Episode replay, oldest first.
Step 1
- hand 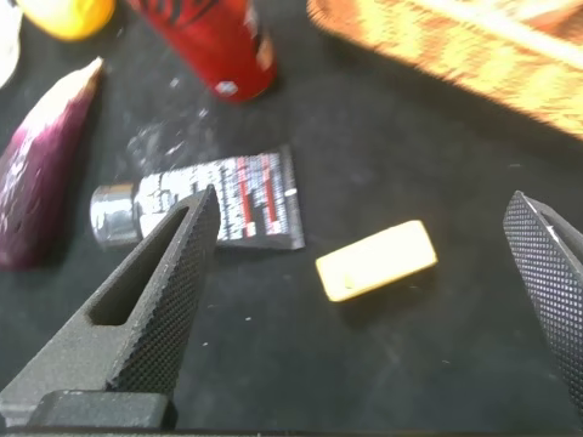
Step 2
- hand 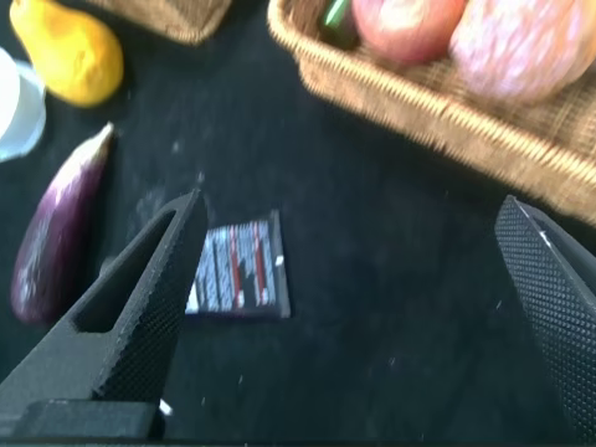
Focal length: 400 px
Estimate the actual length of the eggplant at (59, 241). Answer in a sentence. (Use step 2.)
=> That's around 157 mm.
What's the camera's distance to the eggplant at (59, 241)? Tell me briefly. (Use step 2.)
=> 318 mm, roughly.
